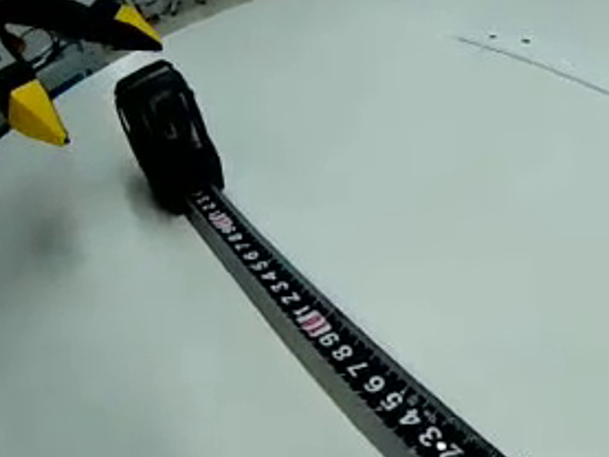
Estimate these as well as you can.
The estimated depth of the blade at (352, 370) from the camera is 171 mm.
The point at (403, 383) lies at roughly 160 mm from the camera.
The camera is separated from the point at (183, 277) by 253 mm.
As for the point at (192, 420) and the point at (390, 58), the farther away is the point at (390, 58).
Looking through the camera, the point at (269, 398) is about 186 mm away.
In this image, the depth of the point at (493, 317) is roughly 187 mm.
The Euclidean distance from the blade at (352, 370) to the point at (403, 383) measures 21 mm.
